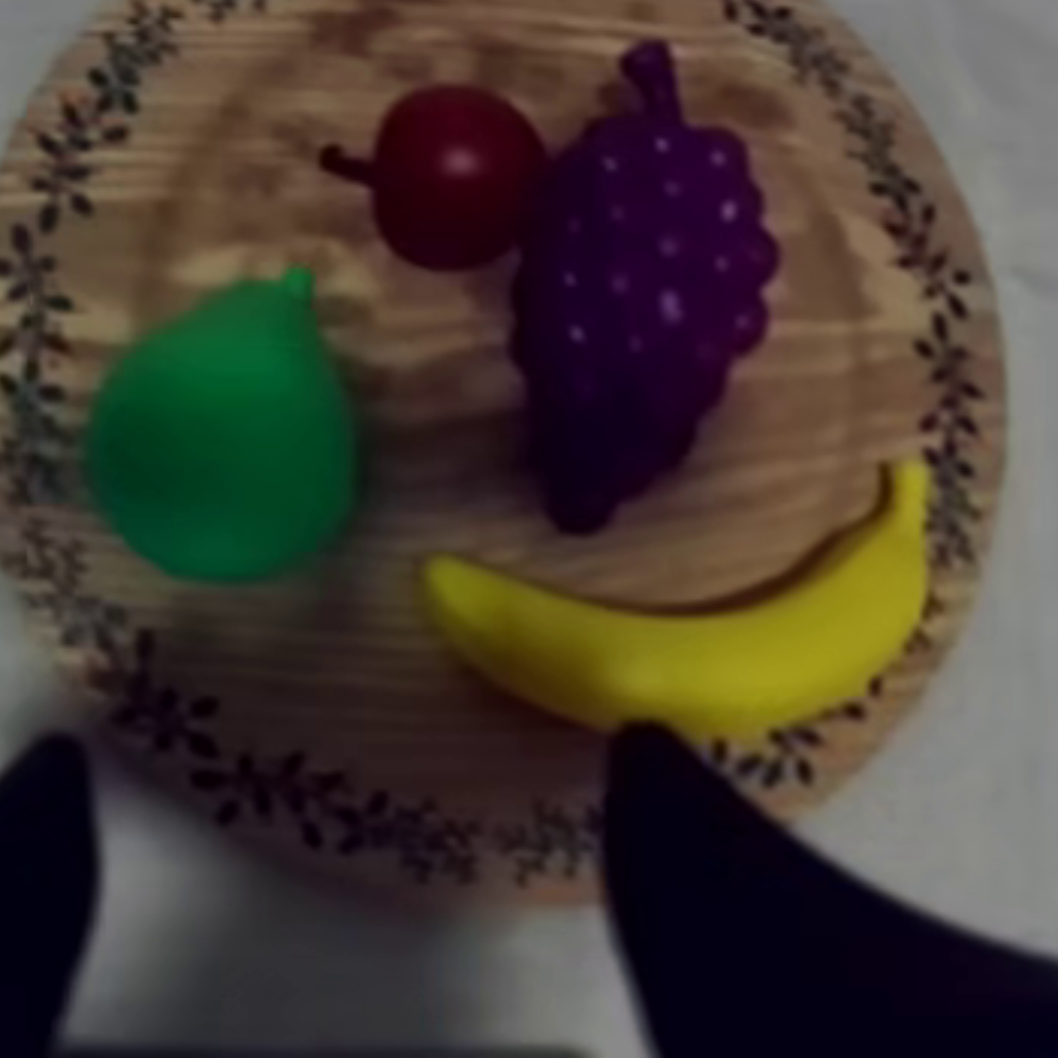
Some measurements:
In this image, the depth of the pear @ (221,441) is roughly 10.0 inches.
A grasp on the pear @ (221,441) requires a jaw opening of about 2.4 inches.
